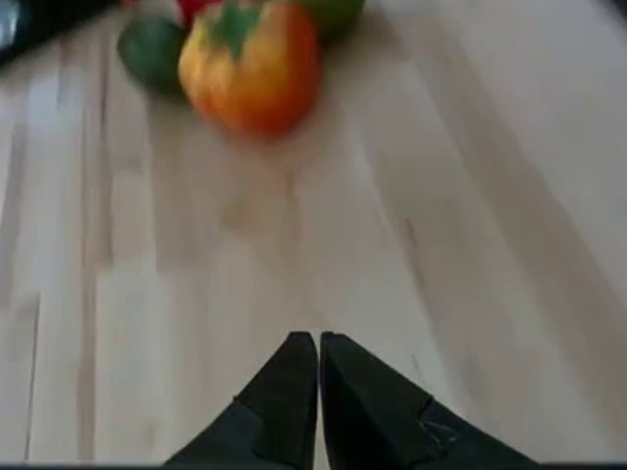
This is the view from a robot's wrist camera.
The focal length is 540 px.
Please verify whether the lens is less than 60 cm from the point at (596, 94). Yes or no? Yes
i need the depth for the point at (50, 258)
In centimeters, please. A rough figure will do. Leave out the unit. 34
For this image, determine the depth of the point at (543, 10). In centimeters, please. A rough figure will do. Leave out the unit. 30
the point at (273, 411) vs the point at (266, 83), which is further away point at (266, 83)
